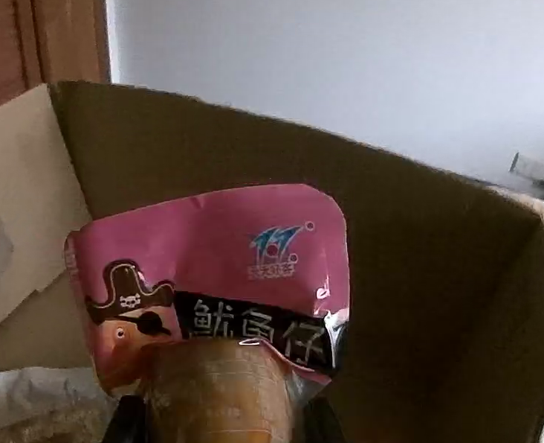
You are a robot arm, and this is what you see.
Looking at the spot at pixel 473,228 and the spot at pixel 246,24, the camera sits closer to the spot at pixel 473,228.
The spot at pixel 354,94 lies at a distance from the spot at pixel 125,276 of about 174 centimetres.
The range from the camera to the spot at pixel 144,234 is 11 centimetres.
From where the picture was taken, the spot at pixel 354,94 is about 174 centimetres away.
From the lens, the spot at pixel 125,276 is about 11 centimetres away.
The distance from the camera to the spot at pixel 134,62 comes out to 198 centimetres.
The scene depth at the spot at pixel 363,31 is 159 centimetres.
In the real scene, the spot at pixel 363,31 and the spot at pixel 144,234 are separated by 168 centimetres, point to point.
